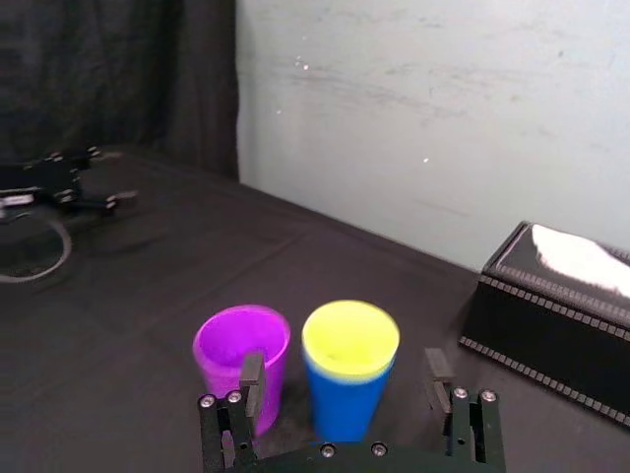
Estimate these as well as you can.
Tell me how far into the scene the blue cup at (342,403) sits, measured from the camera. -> 10.0 in from the camera.
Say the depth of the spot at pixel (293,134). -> Its depth is about 37.3 in.
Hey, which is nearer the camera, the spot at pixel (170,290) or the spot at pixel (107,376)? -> The spot at pixel (107,376) is the nearer one.
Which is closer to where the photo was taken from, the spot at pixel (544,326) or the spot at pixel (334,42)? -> The spot at pixel (544,326), it seems.
